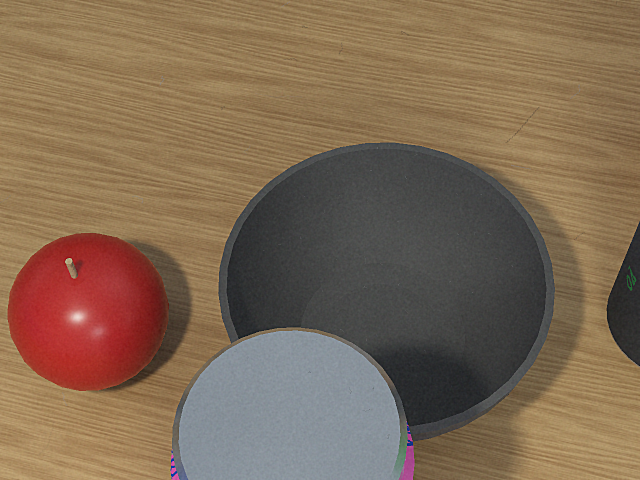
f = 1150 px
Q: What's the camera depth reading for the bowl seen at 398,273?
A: ~46.5cm.
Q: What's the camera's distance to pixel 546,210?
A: ~48.5cm.
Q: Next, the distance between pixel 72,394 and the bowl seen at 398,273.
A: ~13.8cm.
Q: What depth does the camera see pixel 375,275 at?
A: ~46.5cm.
